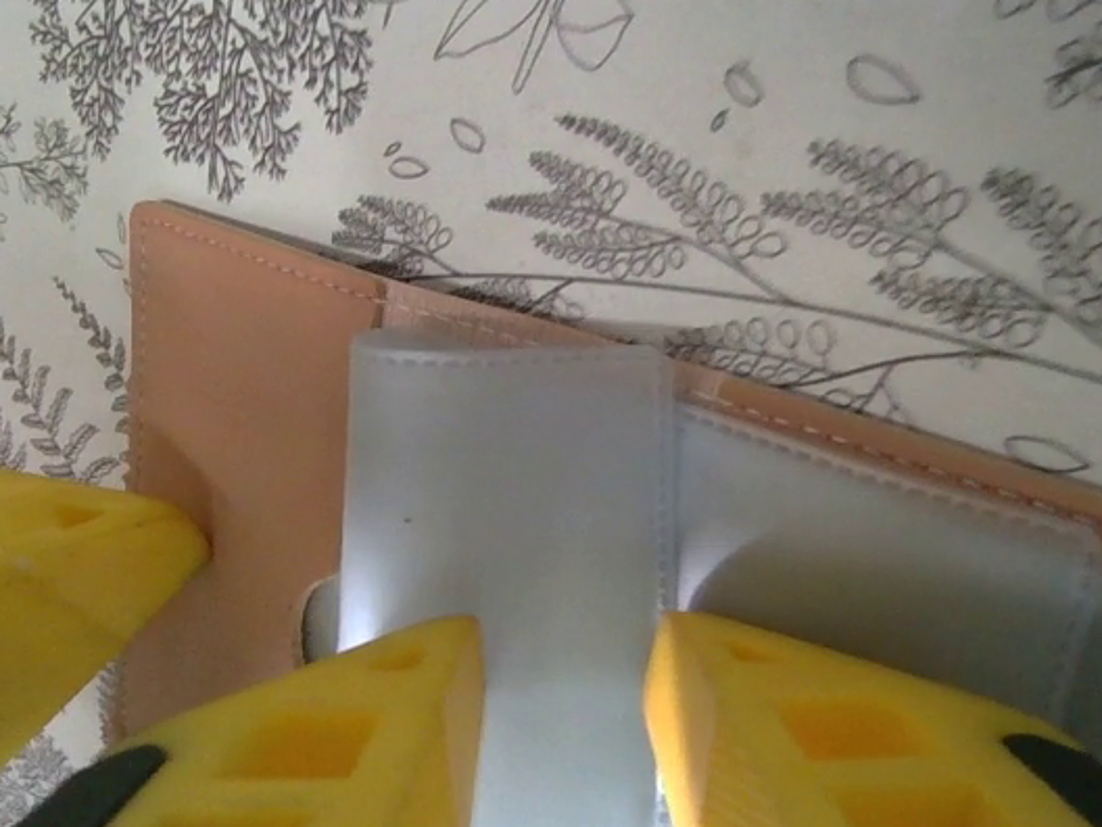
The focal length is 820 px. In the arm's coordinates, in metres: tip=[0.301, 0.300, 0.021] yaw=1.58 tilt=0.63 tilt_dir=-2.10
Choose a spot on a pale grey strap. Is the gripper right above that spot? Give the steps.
Pale grey strap: pixel (504, 491)
Going straight down, the gripper lands at: (582, 654)
Offset right in the image: about -0.008 m
Offset up in the image: about 0.019 m
Image right, in the arm's axes = (cos(yaw), sin(yaw)) = (cos(1.58), sin(1.58)) = (-0.009, 1.000)
Image up, in the arm's axes = (-sin(yaw), cos(yaw)) = (-1.000, -0.009)
Move = offset right * image right + offset up * image up = -0.008 * (-0.009, 1.000) + 0.019 * (-1.000, -0.009) = (-0.019, -0.008) m
New position = tip + move = (0.301, 0.300) + (-0.019, -0.008) = (0.282, 0.292) m
Distance to move = sqrt((-0.019)^2 + (-0.008)^2) = 0.021 m
Lined up (within 0.02 m)? 0.021 >= 0.02, so no
